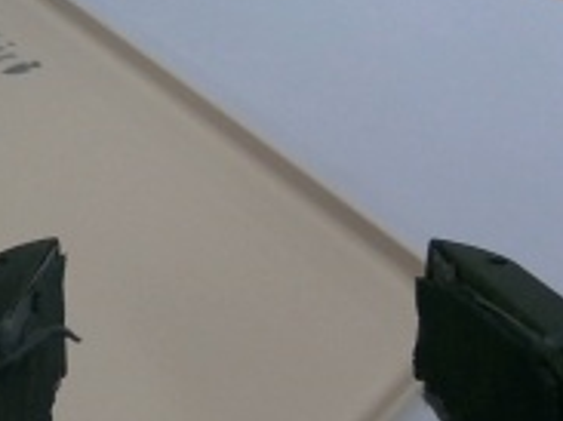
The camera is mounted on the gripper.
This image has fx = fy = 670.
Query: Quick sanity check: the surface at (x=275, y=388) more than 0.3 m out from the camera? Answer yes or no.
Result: No.
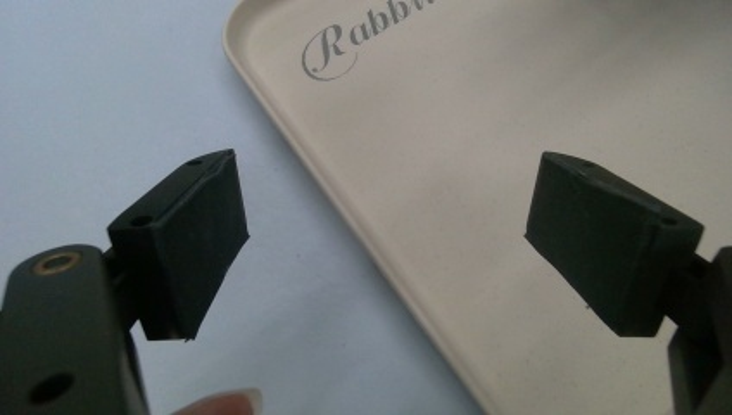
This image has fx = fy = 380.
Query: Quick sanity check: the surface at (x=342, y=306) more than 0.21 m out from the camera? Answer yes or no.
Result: No.
